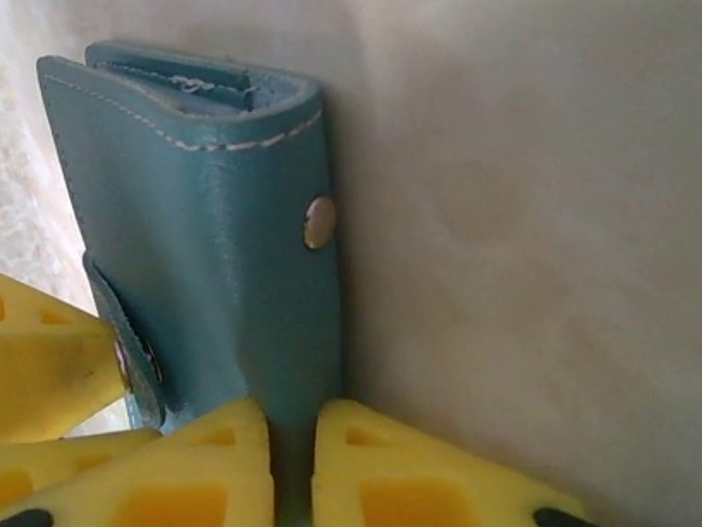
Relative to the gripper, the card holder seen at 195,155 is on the left.
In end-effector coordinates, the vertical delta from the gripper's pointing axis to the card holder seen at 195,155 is four centimetres up.
